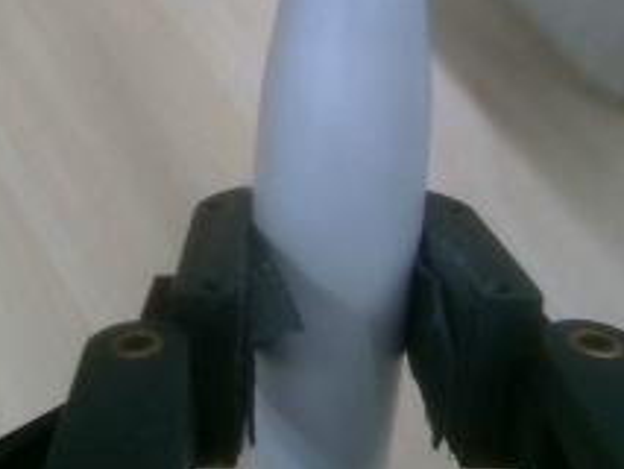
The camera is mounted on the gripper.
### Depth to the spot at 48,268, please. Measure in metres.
Its depth is about 0.210 m.

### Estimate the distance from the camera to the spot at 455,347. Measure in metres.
About 0.080 m from the camera.

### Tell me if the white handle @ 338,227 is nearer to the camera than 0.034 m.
No.

